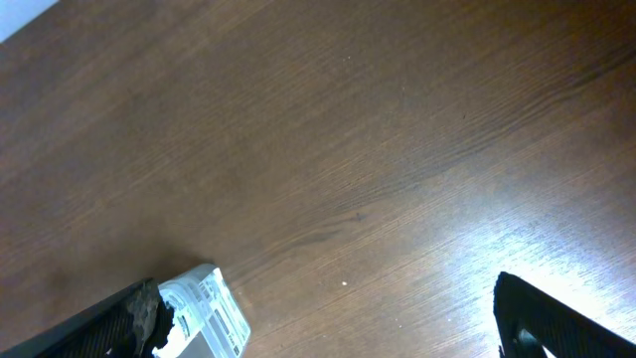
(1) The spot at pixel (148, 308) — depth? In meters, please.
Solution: 0.081 meters
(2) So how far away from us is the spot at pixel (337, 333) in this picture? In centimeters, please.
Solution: 40.0 centimeters
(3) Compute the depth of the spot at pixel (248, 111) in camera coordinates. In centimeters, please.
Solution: 39.3 centimeters
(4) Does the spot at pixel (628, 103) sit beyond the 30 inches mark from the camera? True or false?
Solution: false
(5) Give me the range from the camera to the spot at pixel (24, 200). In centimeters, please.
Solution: 42.4 centimeters
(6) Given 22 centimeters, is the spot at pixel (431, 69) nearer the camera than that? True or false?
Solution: false
